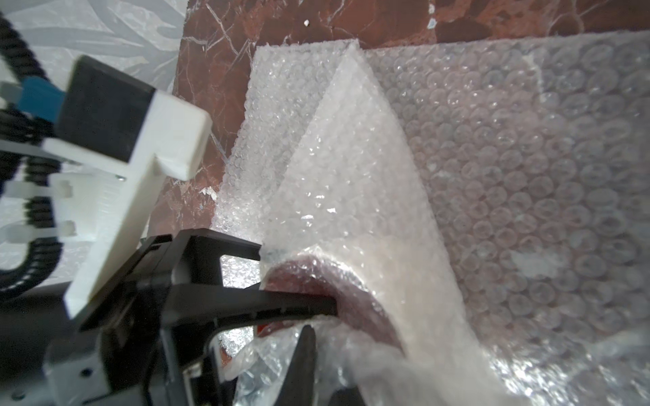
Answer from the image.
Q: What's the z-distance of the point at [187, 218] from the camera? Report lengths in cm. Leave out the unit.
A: 37.1
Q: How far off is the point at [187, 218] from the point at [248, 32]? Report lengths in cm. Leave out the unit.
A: 26.8
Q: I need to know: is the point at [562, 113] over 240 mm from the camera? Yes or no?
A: No
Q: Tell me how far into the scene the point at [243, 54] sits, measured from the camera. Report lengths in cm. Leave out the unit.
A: 28.5
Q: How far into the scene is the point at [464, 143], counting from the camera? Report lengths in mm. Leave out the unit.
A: 138
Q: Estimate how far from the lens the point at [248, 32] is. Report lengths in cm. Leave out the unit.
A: 27.8
